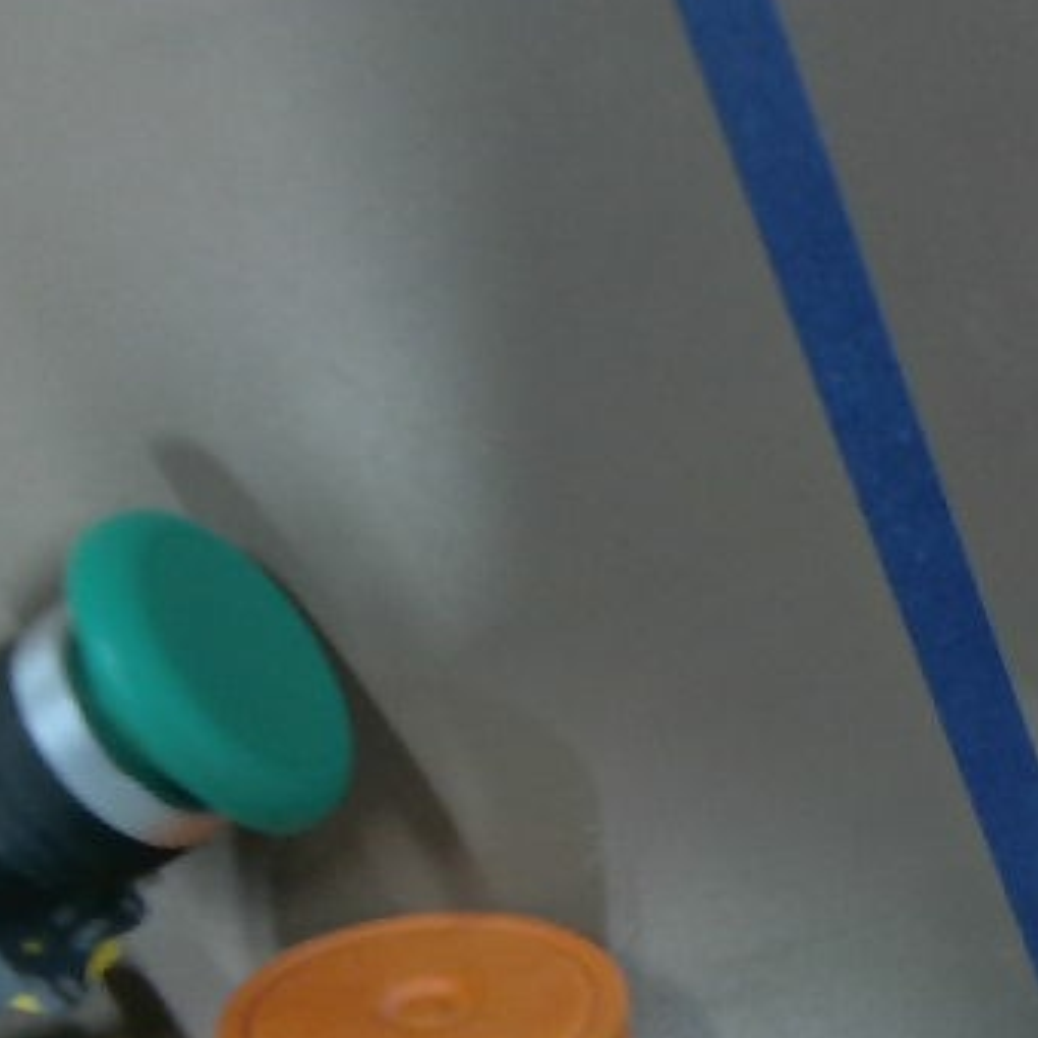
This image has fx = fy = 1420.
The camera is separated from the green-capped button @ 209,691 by 0.15 m.
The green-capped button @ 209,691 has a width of 0.04 m.
